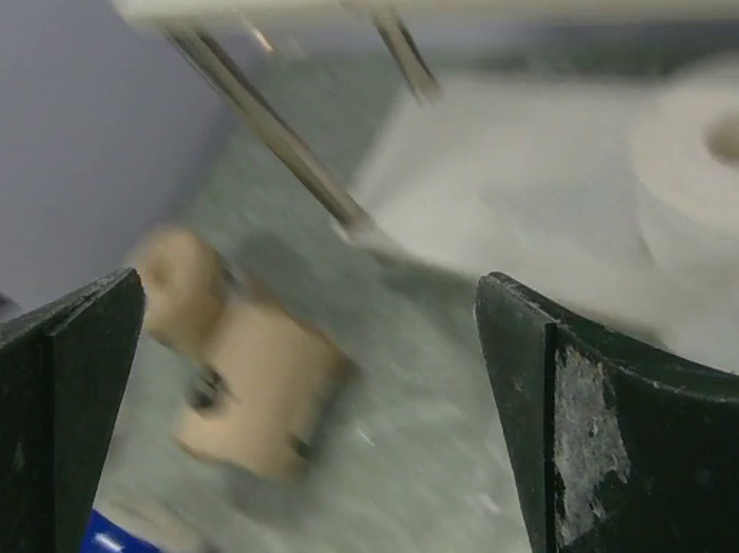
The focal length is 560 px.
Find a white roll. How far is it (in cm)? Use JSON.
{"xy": [721, 160], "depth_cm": 29.7}
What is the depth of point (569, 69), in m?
0.58
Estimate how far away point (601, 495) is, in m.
0.09
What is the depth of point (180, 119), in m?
0.79
